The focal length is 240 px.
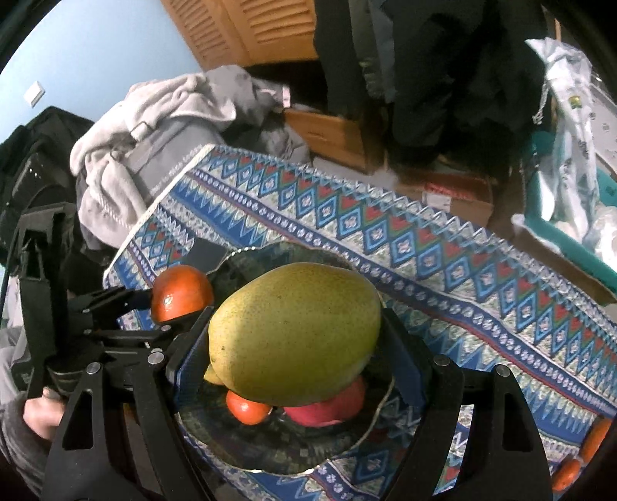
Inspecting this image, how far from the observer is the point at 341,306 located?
8.6 centimetres

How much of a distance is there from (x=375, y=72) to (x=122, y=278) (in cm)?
64.3

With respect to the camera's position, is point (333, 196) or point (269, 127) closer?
point (333, 196)

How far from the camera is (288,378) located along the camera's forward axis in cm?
7.8

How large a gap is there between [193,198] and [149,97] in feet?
0.919

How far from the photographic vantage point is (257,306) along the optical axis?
0.084 meters

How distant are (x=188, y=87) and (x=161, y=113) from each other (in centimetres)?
10.1

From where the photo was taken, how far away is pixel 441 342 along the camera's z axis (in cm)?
18.1

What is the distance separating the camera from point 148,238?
405 millimetres

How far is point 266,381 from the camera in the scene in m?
0.078

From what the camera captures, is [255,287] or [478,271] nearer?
[255,287]

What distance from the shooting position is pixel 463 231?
226 millimetres

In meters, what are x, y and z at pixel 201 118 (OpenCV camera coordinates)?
(-0.219, -0.294, 0.446)

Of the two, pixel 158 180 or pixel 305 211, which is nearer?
pixel 305 211

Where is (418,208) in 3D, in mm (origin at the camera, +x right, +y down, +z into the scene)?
(143, -49, 257)

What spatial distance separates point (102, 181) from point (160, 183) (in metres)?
0.142

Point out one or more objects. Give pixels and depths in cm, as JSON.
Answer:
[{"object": "mango", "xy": [295, 333], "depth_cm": 7.9}]

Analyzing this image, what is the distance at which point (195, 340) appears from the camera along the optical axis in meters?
0.082
